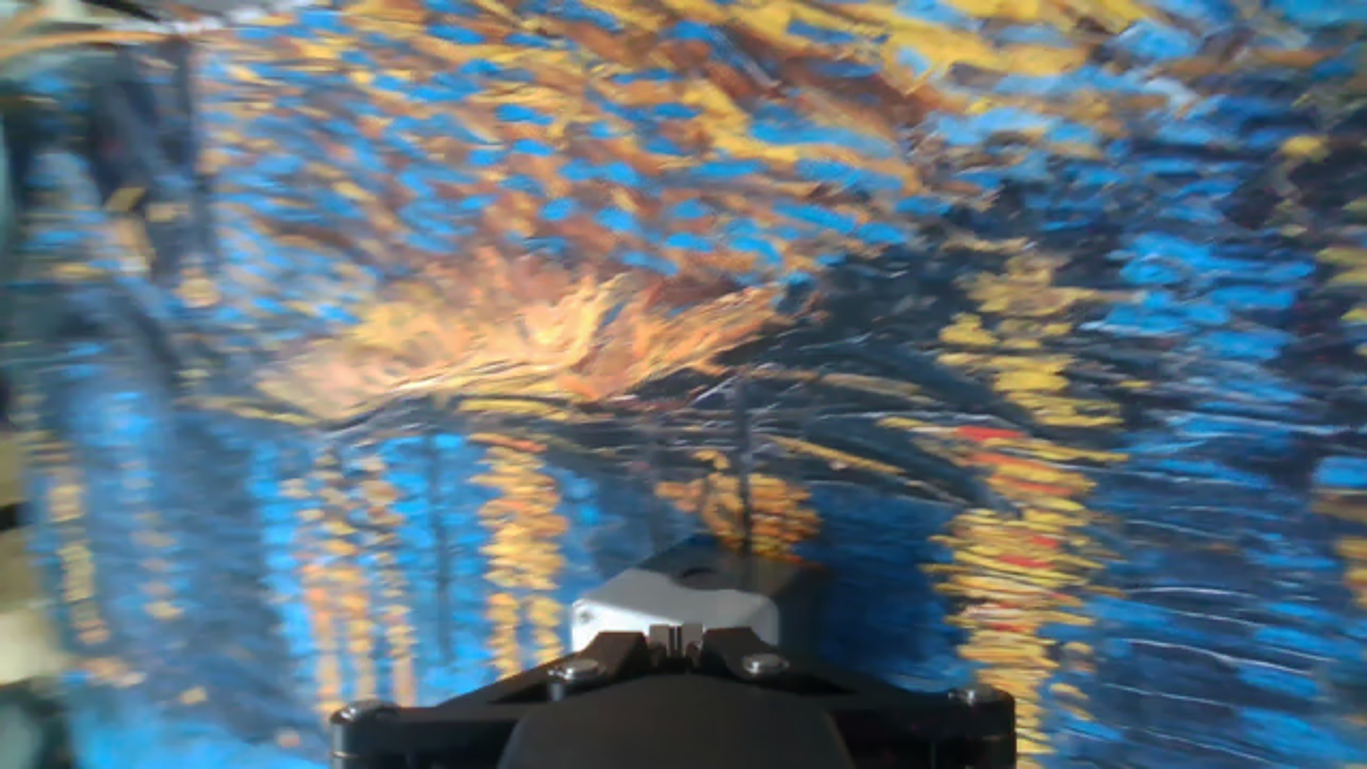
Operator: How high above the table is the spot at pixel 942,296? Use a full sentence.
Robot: The spot at pixel 942,296 is 0.0 inches above the table.
